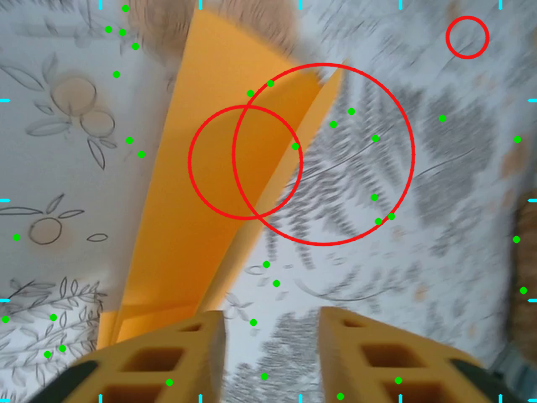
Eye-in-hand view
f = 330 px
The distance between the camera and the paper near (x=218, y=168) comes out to 0.131 m.
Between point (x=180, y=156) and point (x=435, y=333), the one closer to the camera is point (x=180, y=156).
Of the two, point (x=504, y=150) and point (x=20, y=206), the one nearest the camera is point (x=20, y=206).
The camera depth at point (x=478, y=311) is 0.344 m.
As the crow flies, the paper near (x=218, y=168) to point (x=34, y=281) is 0.071 m.
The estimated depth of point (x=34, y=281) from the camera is 0.099 m.
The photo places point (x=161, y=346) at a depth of 0.071 m.
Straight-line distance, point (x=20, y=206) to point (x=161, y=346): 0.062 m.
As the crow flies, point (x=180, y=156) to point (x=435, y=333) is 0.274 m.
